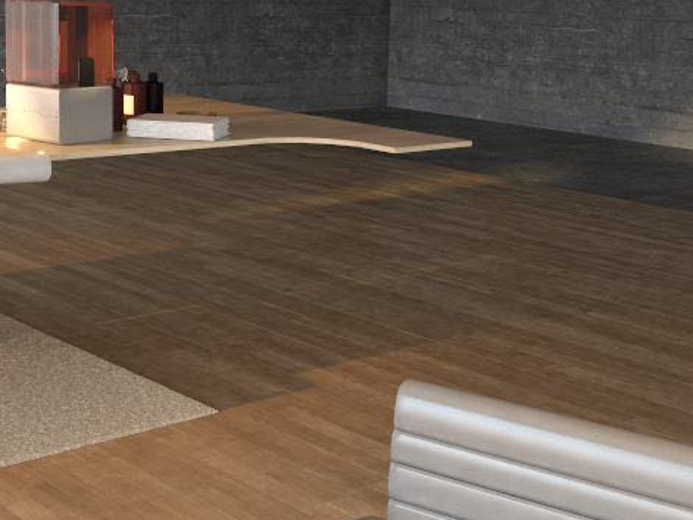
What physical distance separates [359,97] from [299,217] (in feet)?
21.4

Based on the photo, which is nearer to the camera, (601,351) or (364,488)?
(364,488)

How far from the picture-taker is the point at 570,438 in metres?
1.37

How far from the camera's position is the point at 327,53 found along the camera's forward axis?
12982 millimetres

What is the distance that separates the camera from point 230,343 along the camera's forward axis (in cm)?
466

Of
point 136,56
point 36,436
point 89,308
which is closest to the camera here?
point 36,436

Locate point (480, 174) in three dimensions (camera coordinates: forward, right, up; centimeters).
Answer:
(867, 90, 57)

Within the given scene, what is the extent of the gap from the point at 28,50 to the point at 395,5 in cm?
755

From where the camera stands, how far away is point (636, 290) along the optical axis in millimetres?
5575

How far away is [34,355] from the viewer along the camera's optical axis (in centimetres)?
444

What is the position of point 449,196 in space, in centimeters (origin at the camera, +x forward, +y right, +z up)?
(778, 62, 38)

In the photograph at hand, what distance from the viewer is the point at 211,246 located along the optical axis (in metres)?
6.23

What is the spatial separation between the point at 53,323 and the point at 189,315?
500mm

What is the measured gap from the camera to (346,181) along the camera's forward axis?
26.9 feet

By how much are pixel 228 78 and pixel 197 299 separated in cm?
725

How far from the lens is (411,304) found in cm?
526

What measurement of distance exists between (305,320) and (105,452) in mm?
1487

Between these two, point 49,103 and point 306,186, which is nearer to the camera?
point 49,103

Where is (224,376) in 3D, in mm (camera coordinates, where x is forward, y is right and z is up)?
(4293, -396, -376)

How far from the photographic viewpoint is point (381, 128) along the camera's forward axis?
16.0 feet

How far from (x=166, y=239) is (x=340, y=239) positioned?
33.4 inches

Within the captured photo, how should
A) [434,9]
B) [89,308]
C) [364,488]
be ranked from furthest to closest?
[434,9] > [89,308] > [364,488]
